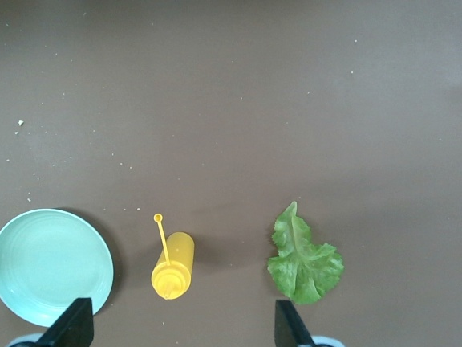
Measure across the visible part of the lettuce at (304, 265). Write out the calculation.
Physical size: about 14.0 cm
Edges: (273, 229), (326, 291)
Size in pixels = sqrt((326 - 273)^2 + (291 - 229)^2) = 82 px
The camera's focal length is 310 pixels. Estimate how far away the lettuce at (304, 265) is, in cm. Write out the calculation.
Distance from the camera = focal length * physical size / size in pixels = 310 * 14.0 / 82 = 52.9 cm
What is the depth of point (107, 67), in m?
0.471
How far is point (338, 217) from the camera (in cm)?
50.3
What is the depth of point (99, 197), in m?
0.499
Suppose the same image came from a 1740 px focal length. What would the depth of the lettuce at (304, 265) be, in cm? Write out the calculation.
Distance from the camera = focal length * physical size / size in pixels = 1740 * 14.0 / 82 = 297.1 cm
